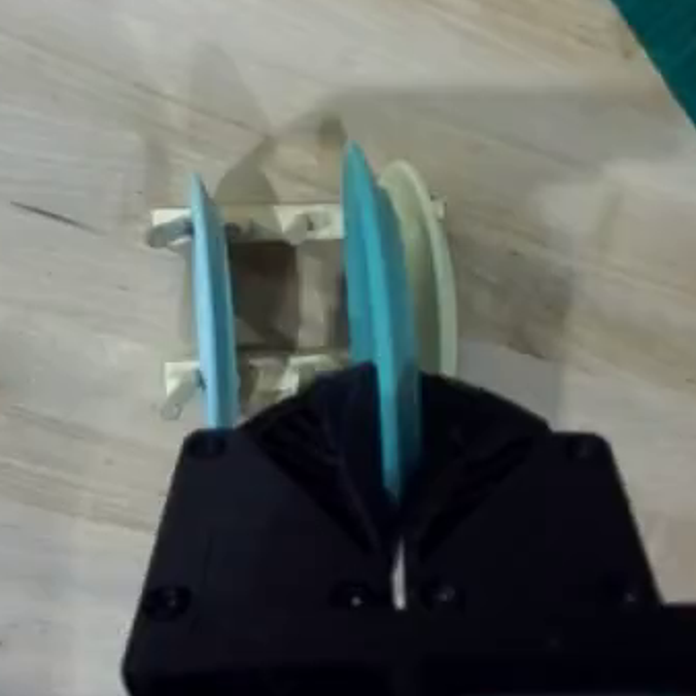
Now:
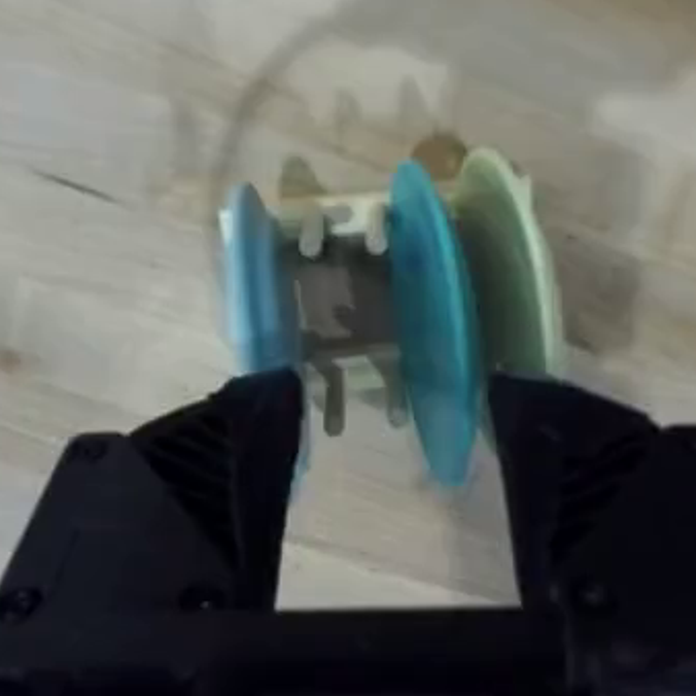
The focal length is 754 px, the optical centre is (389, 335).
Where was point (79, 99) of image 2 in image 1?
[56, 135]
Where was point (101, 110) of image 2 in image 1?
[77, 144]
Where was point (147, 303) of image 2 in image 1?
[118, 325]
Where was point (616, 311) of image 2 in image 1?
[558, 320]
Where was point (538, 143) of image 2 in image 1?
[478, 166]
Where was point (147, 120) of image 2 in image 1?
[119, 153]
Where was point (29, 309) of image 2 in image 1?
[3, 335]
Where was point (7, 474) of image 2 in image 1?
out of view
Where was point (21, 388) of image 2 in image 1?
out of view
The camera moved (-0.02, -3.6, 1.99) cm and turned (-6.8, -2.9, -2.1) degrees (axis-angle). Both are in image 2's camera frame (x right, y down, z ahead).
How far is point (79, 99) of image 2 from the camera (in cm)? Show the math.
Match in image 1: (56, 135)
Lens distortion: small
With the camera's turn undone = (56, 135) rotated by (6.8, 2.9, 2.1) degrees = (98, 29)
Shift in y = 29 - 99 = -70 px
Pixels from centre = 29 - 335 = -306 px
Depth = (focal length * move down - pixels from centre * move ahead) / shift = (754 * (-3.6) - (-306) * 1.99) / (-70) = (-2714.4 - (-608.94)) / (-70) = -2105.46 / (-70) = 30.1 cm
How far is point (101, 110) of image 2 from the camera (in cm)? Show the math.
Match in image 1: (77, 144)
Lens distortion: small
With the camera's turn undone = (77, 144) rotated by (6.8, 2.9, 2.1) degrees = (119, 39)
Shift in y = 39 - 110 = -71 px
Pixels from centre = 39 - 335 = -296 px
Depth = (focal length * move down - pixels from centre * move ahead) / shift = (754 * (-3.6) - (-296) * 1.99) / (-71) = (-2714.4 - (-589.04)) / (-71) = -2125.36 / (-71) = 29.9 cm
